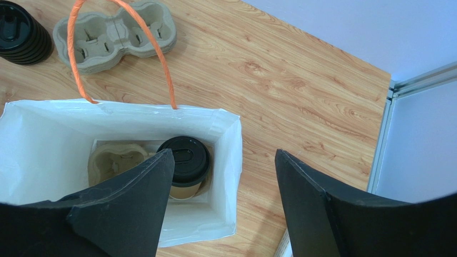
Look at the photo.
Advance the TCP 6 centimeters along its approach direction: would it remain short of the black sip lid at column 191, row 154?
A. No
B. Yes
B. Yes
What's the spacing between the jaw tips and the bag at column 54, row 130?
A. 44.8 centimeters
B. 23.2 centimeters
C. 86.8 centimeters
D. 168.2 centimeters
B. 23.2 centimeters
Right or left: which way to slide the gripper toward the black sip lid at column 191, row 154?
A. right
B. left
B. left
